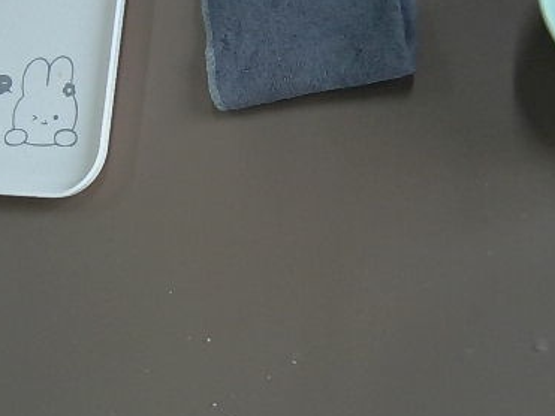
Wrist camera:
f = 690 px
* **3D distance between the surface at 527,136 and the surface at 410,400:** 0.151 m
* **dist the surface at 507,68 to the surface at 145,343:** 0.263 m
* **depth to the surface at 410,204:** 0.379 m
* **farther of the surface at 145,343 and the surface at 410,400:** The surface at 145,343
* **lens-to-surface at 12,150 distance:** 0.475 m
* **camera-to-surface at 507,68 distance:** 0.370 m
